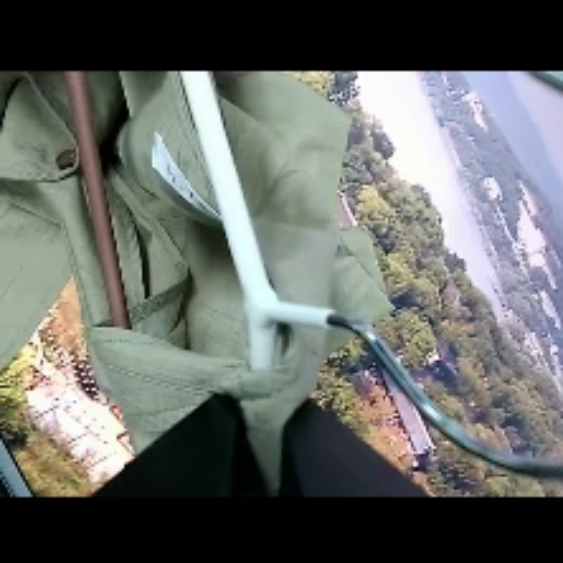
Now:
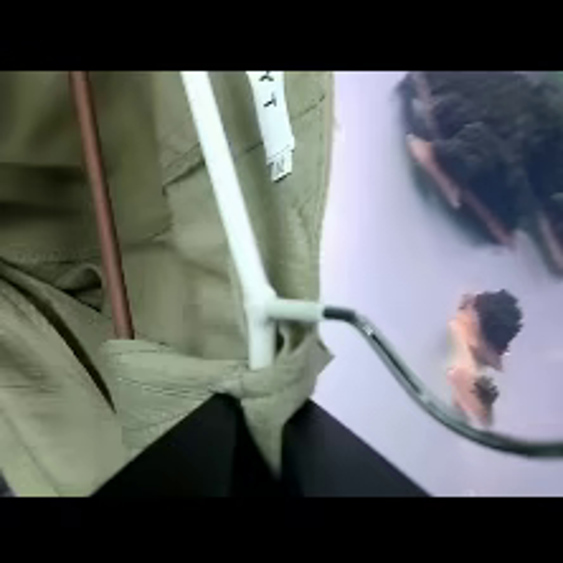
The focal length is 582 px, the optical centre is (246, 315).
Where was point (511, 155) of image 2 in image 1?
out of view
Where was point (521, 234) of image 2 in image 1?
out of view
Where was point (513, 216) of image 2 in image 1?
out of view
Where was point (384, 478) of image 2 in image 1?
on the gripper
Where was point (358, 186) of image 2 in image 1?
[437, 175]
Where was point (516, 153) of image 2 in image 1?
out of view
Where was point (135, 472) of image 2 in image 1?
on the gripper
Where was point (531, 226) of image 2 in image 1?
out of view
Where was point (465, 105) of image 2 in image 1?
out of view
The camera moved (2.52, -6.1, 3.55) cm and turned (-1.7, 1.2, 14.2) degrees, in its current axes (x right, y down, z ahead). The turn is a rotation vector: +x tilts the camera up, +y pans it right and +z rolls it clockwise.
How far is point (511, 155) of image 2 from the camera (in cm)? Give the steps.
In image 1: out of view, so can't triangulate
Estimated depth ≈ 42.6 cm
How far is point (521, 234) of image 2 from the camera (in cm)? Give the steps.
In image 1: out of view, so can't triangulate
Estimated depth ≈ 43.3 cm
